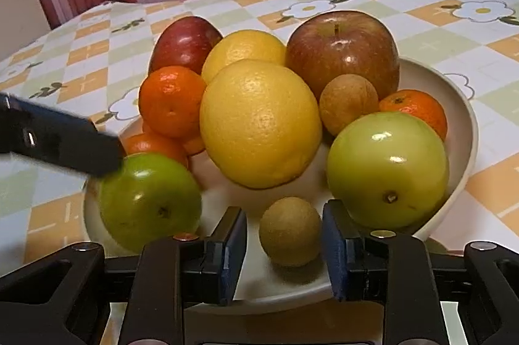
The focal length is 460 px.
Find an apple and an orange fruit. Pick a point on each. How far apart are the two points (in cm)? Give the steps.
Apple: pixel (334, 43), depth ~ 22.8 cm
Orange fruit: pixel (170, 96), depth ~ 22.6 cm
Difference in the image plane ~ 8.6 cm
Depth difference = 22.8 - 22.6 = 0.2 cm
Total distance = sqrt(difference in the image plane**2 + depth difference**2) = sqrt(8.6**2 + 0.2**2) = 8.6 cm
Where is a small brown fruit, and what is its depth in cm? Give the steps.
Location: (348, 98)
Edge pixels: (320, 115), (372, 84)
Size in pixels = sqrt((372 - 320)**2 + (115 - 84)**2) = 61 px
Actual size ~ 2.7 cm
Distance = focal length * actual size / size in pixels = 460 * 2.7 / 61 = 20.4 cm
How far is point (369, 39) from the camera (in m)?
0.225
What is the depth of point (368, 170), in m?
0.165
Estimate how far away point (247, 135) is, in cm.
19.4
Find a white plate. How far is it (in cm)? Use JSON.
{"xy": [259, 280], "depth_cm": 15.2}
